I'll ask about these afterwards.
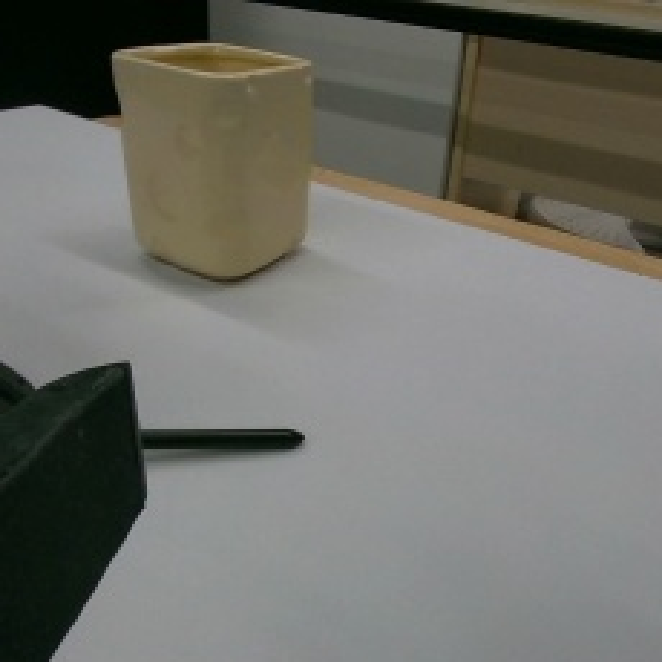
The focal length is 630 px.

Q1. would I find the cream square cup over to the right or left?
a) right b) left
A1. b)

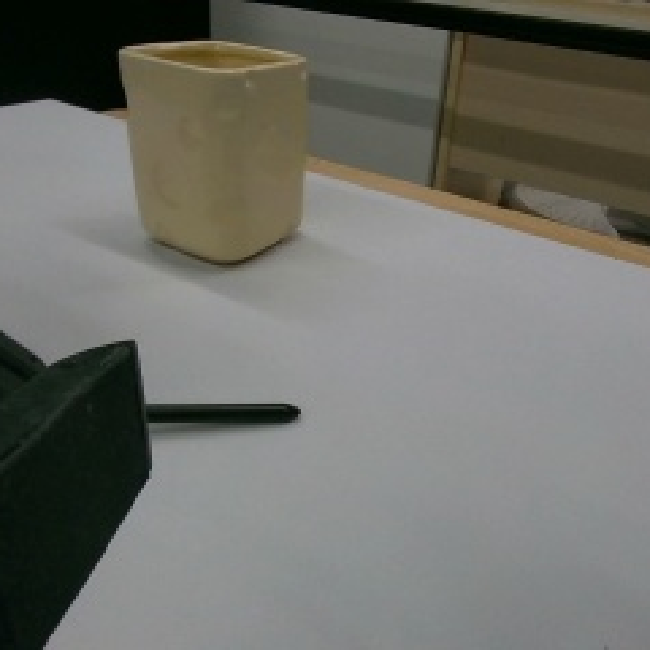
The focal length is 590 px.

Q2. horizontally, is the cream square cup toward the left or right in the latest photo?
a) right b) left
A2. b)

